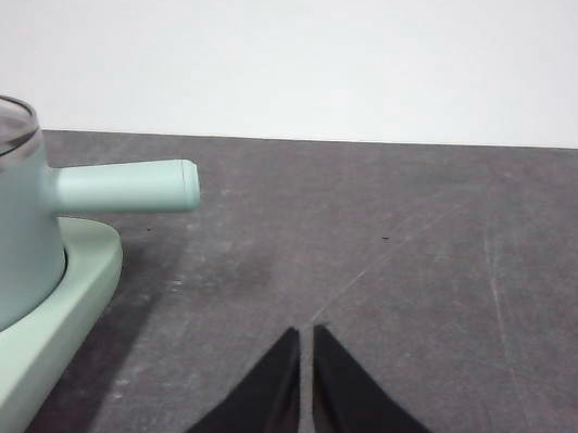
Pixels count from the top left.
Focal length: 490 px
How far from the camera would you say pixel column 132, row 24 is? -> 67.5 cm.
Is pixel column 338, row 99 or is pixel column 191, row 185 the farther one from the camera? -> Pixel column 338, row 99.
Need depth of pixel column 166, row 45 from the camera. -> 68.4 cm.
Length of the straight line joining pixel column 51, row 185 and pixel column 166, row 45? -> 46.7 cm.
